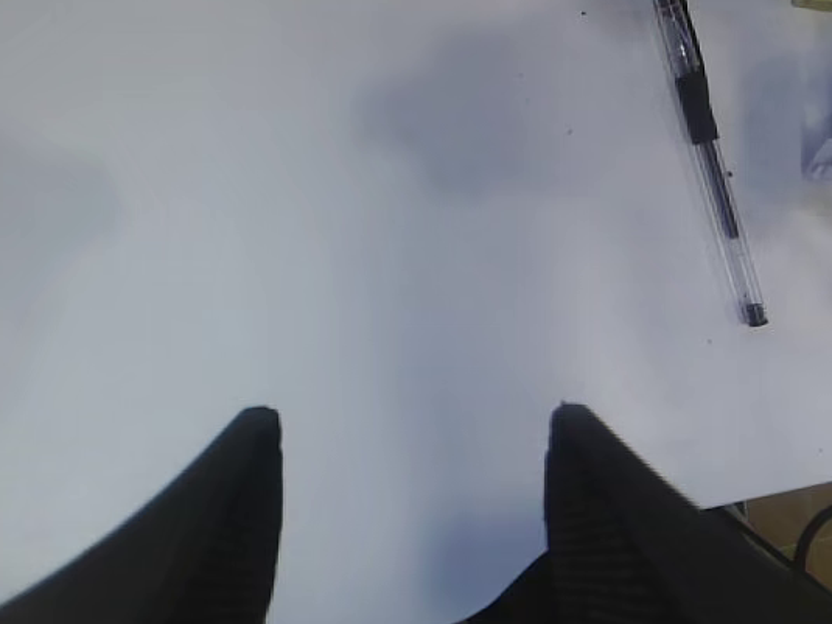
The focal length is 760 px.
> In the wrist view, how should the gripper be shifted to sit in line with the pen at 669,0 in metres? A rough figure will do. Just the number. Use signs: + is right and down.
[0.11, -0.06]
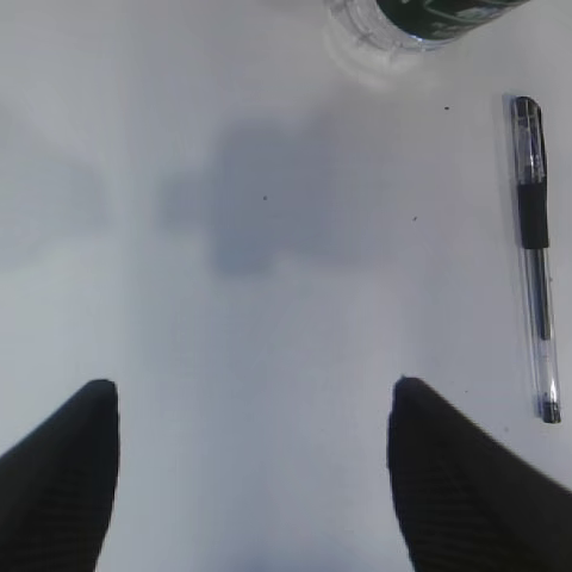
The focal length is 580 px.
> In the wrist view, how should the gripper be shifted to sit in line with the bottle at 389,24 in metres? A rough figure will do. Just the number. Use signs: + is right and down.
[0.05, -0.08]
